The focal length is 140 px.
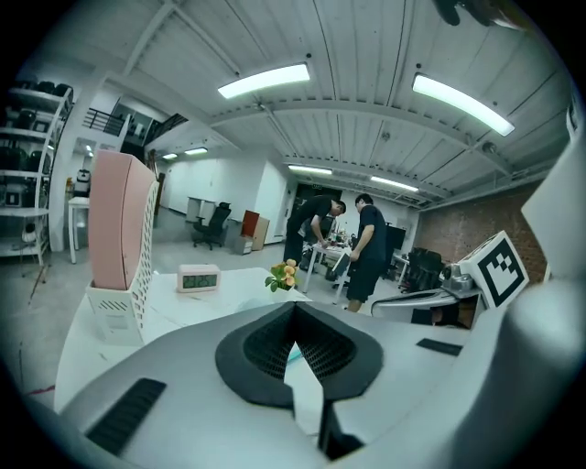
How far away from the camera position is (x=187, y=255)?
2034 millimetres

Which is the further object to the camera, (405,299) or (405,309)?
(405,299)

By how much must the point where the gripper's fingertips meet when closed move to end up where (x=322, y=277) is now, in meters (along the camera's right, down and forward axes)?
(0.615, 0.865, 2.712)

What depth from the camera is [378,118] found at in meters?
1.33

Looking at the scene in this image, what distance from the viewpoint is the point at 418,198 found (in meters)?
3.13

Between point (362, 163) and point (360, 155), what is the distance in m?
0.37

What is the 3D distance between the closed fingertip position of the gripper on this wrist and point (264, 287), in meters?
0.46

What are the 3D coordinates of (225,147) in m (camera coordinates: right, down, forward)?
(-2.011, -2.561, 3.484)

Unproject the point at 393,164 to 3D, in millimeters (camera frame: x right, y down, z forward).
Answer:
(2277, -1588, 2555)

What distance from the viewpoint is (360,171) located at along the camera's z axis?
3.14 meters

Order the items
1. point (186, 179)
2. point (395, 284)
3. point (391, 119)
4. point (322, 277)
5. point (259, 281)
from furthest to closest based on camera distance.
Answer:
point (186, 179) > point (395, 284) > point (322, 277) > point (391, 119) > point (259, 281)

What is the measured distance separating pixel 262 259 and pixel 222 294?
2.63 meters

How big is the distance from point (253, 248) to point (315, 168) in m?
2.54

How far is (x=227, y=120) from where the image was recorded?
2085 millimetres

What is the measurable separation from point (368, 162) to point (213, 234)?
157.51 inches

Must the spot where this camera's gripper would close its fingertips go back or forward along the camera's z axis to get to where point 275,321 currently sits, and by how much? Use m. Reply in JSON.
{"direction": "back", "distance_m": 0.030}

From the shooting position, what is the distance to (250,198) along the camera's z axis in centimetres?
332.3

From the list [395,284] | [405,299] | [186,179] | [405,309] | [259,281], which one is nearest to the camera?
[405,309]

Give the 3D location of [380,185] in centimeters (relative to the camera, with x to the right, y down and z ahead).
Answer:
(254.2, -141.7, 353.0)

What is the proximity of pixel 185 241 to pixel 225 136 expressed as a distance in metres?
2.71

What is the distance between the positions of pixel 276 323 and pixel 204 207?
4.09 metres

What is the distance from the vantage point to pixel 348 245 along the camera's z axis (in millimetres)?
2848

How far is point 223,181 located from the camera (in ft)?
11.44

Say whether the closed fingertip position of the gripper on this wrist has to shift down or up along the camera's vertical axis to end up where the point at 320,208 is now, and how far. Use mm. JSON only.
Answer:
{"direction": "up", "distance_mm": 363}

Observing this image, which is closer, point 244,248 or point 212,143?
point 244,248

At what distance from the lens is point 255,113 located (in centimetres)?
184.0

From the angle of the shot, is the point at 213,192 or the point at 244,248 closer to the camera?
the point at 244,248
